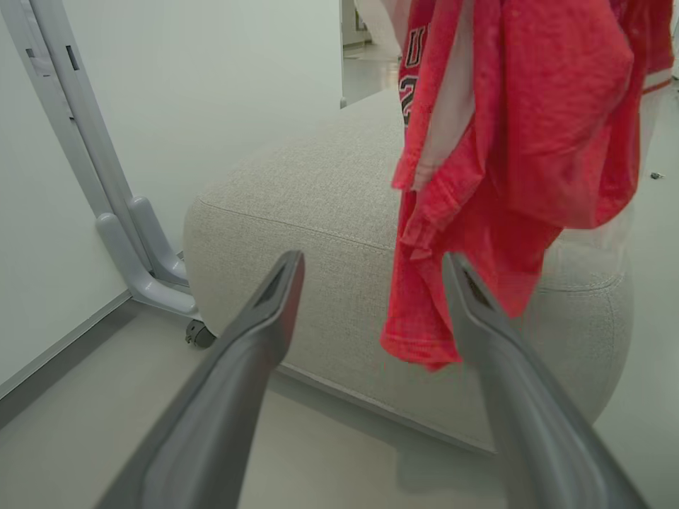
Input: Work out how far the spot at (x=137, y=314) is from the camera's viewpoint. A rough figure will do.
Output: 29 inches
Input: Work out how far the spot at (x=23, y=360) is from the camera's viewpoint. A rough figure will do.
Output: 22 inches
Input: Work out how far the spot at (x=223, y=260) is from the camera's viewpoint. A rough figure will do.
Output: 17 inches
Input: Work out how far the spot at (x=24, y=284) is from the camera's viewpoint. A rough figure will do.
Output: 21 inches
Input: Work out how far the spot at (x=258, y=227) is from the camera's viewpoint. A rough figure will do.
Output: 16 inches
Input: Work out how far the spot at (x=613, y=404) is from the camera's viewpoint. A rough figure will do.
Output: 20 inches
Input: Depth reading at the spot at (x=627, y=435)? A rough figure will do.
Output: 18 inches
